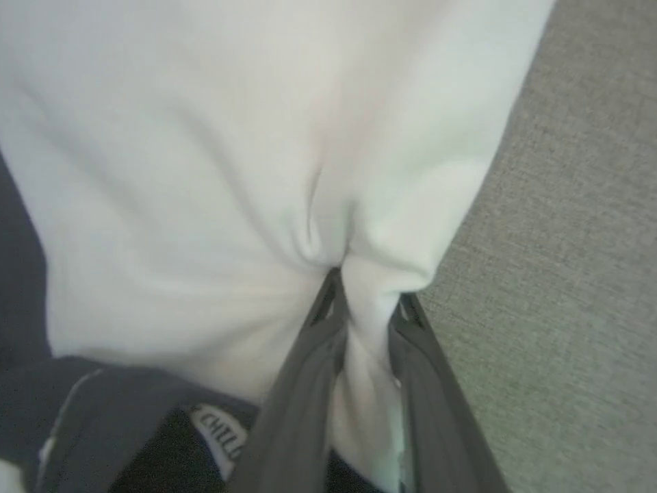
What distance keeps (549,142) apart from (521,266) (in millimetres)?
41

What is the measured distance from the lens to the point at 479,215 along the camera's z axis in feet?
0.34

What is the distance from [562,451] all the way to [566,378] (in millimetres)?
23

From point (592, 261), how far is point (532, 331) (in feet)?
0.09

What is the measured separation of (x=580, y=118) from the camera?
102mm

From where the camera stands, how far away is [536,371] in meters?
0.10

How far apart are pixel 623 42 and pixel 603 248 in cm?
7.1

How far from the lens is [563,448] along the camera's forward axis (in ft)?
0.32

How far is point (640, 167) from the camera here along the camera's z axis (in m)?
0.10

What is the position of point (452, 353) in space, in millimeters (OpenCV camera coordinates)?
(40, 34, 105)

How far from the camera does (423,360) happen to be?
70mm

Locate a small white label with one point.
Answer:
(220, 432)

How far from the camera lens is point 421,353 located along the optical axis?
0.233 feet

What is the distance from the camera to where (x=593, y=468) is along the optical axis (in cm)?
9.7

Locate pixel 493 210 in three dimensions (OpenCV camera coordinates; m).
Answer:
(0.053, -0.011, 0.104)
